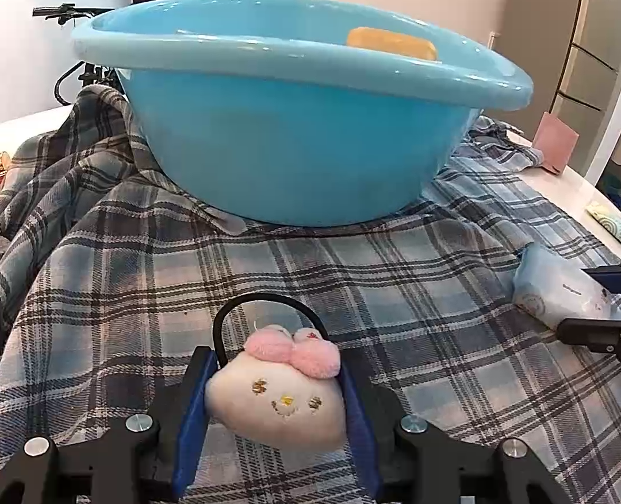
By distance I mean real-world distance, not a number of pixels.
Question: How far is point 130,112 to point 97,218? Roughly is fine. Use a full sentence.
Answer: Point 97,218 lies at a distance from point 130,112 of about 10 cm.

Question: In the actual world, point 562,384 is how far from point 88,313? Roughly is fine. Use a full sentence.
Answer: The distance separating point 562,384 and point 88,313 is roughly 26 cm.

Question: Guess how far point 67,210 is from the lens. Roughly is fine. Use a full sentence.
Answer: Point 67,210 has a depth from the camera of 17 cm.

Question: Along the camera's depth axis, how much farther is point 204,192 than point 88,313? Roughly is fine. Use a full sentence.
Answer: Along the depth axis, point 204,192 lies beyond point 88,313 by 5 cm.

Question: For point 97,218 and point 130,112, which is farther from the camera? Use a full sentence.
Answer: Of the pair point 97,218 and point 130,112, the one farther out is point 130,112.

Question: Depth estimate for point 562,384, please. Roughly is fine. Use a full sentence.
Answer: Along the camera's viewing axis, point 562,384 is 15 cm out.

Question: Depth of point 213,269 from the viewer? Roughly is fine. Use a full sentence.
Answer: From the viewpoint of this photo, point 213,269 is 18 cm away.

